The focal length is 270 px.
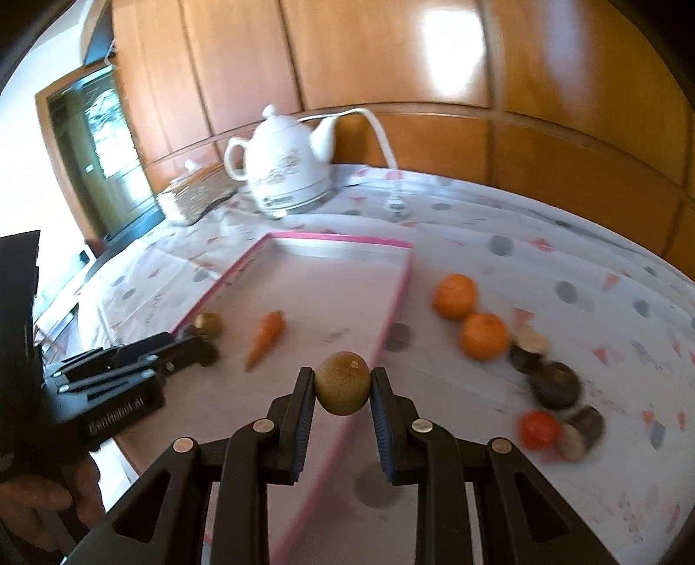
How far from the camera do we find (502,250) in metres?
0.272

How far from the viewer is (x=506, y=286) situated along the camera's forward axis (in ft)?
0.805

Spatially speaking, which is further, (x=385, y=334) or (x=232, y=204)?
(x=232, y=204)

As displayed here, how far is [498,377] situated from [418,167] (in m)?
0.392

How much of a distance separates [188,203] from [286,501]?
0.605 metres

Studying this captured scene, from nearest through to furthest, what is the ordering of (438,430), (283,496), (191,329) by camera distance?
(438,430) < (283,496) < (191,329)

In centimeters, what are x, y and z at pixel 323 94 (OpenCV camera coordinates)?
(-3.4, -41.3, 40.8)

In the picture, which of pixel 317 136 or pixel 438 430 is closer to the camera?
pixel 438 430

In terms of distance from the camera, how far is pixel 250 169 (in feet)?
1.305

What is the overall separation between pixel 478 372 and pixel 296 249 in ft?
0.812

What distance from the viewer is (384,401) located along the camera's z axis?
93 millimetres

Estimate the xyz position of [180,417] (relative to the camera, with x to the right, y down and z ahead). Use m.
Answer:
(-0.139, 0.098, 0.186)

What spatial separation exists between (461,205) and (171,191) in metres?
0.592

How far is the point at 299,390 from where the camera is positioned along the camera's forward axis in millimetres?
100

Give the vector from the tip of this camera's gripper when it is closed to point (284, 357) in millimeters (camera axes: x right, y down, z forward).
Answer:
(-49, 9, 91)

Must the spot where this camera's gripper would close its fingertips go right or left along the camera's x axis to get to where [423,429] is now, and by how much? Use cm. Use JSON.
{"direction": "right", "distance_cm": 2.5}

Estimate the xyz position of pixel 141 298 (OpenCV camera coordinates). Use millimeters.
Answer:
(-322, -8, 346)

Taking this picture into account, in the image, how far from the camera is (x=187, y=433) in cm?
17.4

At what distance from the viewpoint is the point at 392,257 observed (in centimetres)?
27.5

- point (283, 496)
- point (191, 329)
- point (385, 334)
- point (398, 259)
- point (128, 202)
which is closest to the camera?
point (283, 496)

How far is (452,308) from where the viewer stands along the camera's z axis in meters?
0.212

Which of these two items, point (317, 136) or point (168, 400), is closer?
point (168, 400)

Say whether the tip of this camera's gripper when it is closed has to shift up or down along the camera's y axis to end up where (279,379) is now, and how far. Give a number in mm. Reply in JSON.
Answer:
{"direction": "down", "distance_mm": 24}

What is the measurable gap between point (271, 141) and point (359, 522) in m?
0.475

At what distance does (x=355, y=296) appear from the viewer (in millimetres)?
258

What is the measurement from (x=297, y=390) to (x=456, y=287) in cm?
16.6

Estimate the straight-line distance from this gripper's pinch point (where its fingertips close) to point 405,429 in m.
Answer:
0.055
